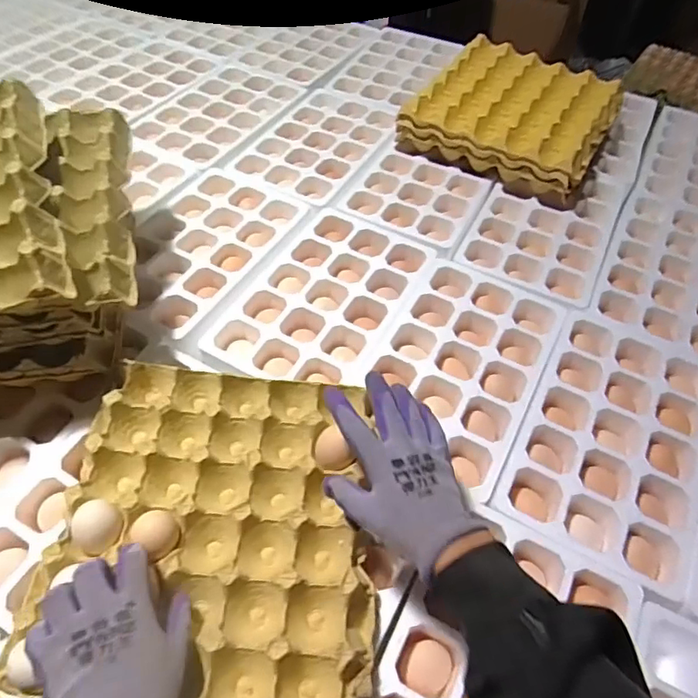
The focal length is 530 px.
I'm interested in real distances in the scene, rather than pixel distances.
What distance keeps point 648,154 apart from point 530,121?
29.7 cm

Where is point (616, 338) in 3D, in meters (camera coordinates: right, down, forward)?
(0.335, -0.013, 0.666)

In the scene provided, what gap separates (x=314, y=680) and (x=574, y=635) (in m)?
0.216

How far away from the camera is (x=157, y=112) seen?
0.950 meters

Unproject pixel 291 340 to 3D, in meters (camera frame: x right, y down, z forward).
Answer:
(-0.070, -0.011, 0.649)

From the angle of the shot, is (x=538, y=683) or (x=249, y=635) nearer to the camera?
(x=538, y=683)

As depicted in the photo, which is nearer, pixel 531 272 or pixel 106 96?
pixel 531 272

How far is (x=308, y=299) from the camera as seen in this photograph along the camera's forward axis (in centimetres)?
69.9

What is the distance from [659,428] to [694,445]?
39mm

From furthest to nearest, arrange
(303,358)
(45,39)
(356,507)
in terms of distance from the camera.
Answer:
(45,39) → (303,358) → (356,507)

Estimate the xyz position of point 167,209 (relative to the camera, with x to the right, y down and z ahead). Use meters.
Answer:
(-0.267, -0.206, 0.785)

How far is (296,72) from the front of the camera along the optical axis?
1.072 metres

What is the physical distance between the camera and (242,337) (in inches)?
26.67

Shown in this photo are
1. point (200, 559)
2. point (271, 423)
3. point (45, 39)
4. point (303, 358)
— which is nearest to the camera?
point (200, 559)

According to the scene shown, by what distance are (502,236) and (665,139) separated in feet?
1.609

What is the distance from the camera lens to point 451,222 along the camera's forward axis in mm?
793

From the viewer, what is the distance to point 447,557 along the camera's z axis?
0.361 meters

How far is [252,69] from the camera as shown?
1.062 metres

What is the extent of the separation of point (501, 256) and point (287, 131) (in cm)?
45.4

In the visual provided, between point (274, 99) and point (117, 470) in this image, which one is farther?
point (274, 99)

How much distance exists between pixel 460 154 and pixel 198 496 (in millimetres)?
663

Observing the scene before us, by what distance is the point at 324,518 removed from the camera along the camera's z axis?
50.6 cm

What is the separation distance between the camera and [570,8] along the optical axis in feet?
5.082
